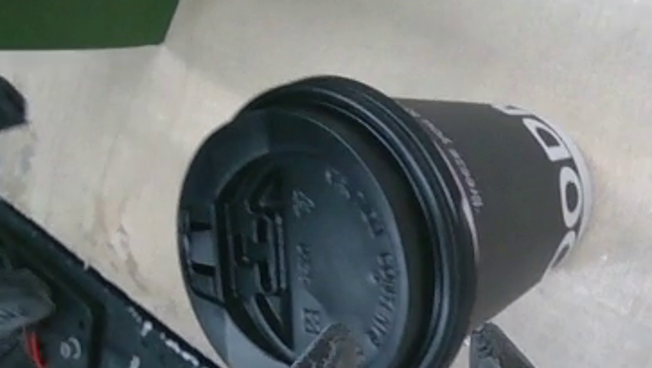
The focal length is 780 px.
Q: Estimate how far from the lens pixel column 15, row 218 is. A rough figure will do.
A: Its depth is about 55 centimeters.
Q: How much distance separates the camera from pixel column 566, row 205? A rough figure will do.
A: Estimated at 25 centimeters.
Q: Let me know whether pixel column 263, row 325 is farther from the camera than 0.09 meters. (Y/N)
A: Y.
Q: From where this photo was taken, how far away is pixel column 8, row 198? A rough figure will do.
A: Looks like 56 centimeters.
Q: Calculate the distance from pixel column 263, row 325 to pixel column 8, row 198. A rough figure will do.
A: My estimate is 40 centimeters.
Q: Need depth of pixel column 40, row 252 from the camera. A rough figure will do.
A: 53 centimeters.
